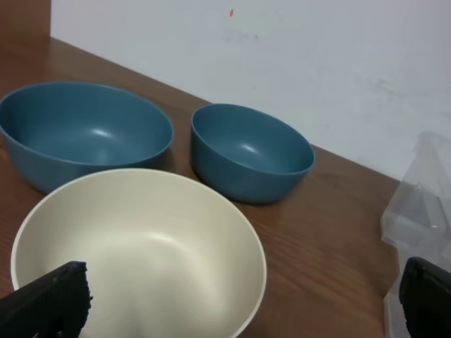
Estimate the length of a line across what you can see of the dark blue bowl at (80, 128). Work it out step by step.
True span ≈ 16.0 cm
Edges: (6, 146), (161, 110)
Span in the image = √((161 − 6)² + (146 − 110)²) = 159 px
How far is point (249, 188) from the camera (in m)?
0.37
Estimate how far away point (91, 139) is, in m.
0.40
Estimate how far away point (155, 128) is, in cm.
39.1
